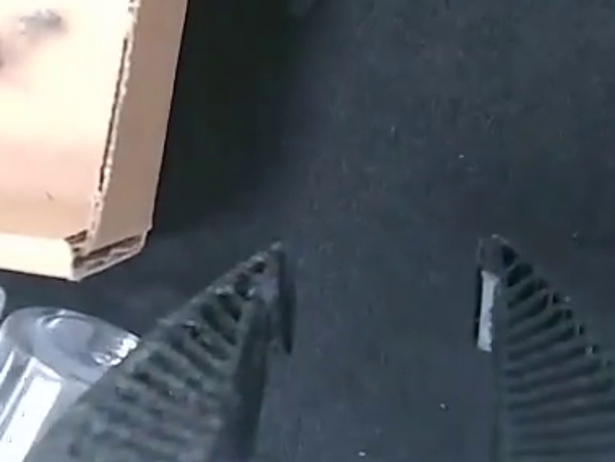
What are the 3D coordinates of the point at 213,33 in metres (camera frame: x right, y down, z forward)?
(-0.024, -0.050, 0.184)

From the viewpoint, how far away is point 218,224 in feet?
0.616

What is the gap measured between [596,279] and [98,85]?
134 mm

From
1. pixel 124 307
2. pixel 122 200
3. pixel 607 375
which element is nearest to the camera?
pixel 607 375

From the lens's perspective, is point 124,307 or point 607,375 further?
point 124,307

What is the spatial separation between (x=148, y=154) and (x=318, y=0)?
0.057 m

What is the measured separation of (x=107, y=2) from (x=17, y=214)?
0.192ft

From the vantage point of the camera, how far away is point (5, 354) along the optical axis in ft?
0.609

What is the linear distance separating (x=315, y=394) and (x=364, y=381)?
1.3cm

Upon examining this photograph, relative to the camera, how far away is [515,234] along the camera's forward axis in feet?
0.603

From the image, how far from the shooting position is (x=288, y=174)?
0.186m

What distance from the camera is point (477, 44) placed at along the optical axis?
0.181 metres

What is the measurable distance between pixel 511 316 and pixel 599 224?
0.085 m

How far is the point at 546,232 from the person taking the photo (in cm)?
18.3

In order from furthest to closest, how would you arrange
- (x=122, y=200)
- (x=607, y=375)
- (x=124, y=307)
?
(x=124, y=307) → (x=122, y=200) → (x=607, y=375)

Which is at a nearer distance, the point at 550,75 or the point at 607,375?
the point at 607,375

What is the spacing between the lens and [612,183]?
181 millimetres

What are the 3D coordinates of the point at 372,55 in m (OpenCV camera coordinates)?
(0.016, -0.044, 0.182)

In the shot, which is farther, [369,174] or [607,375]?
[369,174]

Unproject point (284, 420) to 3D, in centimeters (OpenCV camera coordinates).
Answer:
(-0.6, 4.7, 19.0)

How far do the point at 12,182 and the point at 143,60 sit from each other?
5.5 cm

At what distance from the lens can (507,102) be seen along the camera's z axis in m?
0.181

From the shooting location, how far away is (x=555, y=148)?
0.596 ft
